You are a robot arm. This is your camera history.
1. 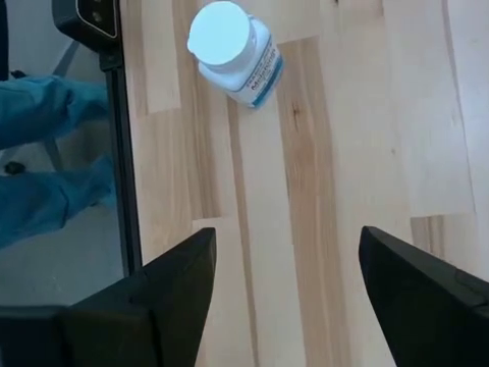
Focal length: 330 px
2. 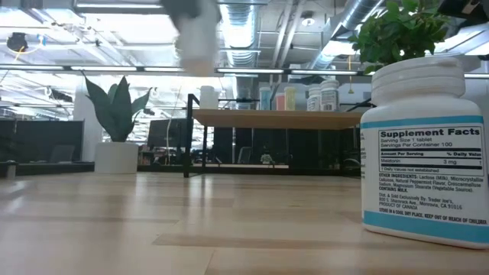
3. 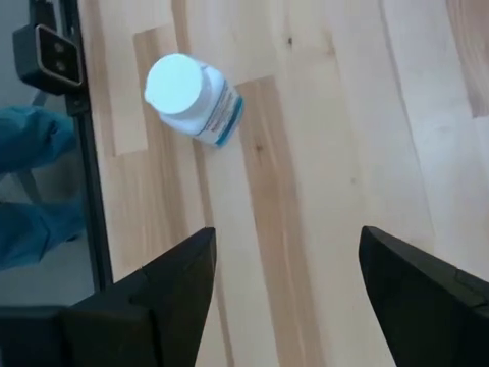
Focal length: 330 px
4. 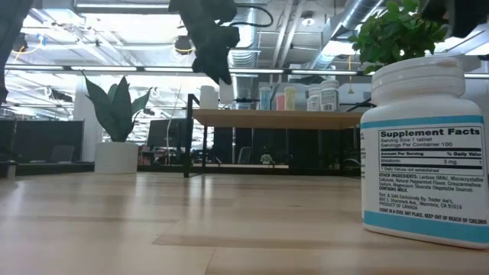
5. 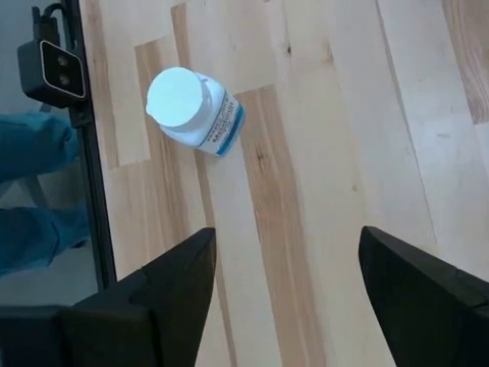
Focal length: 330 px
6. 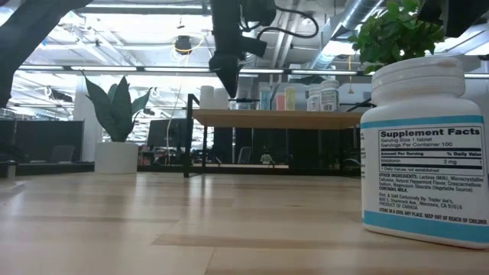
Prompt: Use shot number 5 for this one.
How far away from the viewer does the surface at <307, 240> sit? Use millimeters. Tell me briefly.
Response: Maybe 265 mm.

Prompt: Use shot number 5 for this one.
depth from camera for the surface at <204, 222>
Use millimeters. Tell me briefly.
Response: Maybe 291 mm.

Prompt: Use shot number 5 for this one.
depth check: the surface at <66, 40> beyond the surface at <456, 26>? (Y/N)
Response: Y

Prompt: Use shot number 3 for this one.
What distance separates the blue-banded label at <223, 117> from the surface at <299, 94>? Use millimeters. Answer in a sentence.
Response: My estimate is 69 mm.

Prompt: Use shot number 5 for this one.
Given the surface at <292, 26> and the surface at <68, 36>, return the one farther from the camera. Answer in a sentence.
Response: It would be the surface at <68, 36>.

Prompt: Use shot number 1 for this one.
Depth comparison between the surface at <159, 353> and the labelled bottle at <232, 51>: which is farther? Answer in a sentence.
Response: My answer is the labelled bottle at <232, 51>.

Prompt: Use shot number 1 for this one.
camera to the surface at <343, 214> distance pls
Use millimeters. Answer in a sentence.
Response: The camera is 255 mm from the surface at <343, 214>.

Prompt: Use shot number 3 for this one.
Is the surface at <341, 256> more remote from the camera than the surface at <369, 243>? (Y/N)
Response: Y

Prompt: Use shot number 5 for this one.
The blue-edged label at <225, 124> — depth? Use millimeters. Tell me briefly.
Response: Maybe 253 mm.

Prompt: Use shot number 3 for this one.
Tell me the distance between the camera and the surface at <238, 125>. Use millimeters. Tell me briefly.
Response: About 285 mm.

